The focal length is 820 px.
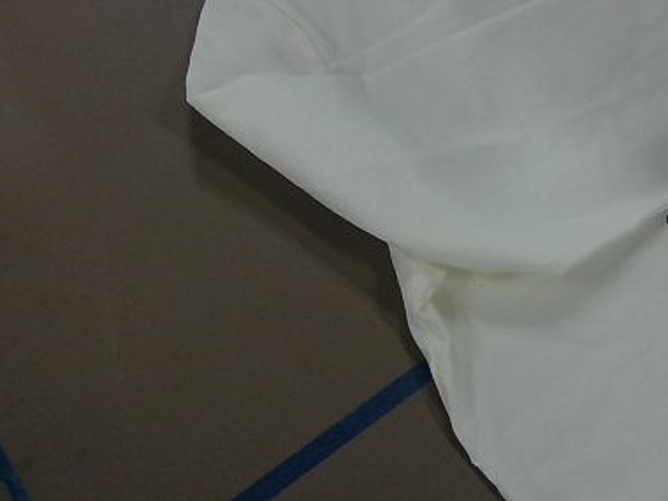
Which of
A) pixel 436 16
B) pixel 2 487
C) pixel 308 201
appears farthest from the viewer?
pixel 436 16

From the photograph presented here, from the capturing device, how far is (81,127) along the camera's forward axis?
42.9cm

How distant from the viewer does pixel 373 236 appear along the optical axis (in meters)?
0.41

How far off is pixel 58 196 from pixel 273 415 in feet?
0.51

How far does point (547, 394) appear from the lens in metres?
0.39

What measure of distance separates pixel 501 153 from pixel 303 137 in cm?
10.3

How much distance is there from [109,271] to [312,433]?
0.13m

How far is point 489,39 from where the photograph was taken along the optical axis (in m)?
0.45

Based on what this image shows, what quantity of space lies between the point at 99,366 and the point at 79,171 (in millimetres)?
102

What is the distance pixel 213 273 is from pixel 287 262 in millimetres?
37

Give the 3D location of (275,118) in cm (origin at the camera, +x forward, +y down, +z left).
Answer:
(42.0, -6.8, 3.1)

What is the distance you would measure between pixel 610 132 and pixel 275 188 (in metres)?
0.18

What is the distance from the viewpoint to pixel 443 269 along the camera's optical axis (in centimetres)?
40.4

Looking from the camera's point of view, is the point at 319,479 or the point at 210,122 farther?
the point at 210,122

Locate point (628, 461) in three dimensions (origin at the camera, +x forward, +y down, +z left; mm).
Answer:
(376, 95, -133)

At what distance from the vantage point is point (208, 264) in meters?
0.41

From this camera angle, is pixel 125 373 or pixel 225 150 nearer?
pixel 125 373

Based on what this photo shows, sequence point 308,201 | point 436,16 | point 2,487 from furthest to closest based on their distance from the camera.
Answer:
point 436,16 → point 308,201 → point 2,487

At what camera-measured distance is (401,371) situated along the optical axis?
0.39 meters

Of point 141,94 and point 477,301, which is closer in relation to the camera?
point 477,301

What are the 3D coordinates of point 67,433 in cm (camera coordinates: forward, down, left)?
(38.3, 8.3, 12.2)

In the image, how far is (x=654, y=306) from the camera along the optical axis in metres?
0.40

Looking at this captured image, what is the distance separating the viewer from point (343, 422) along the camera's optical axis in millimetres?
384
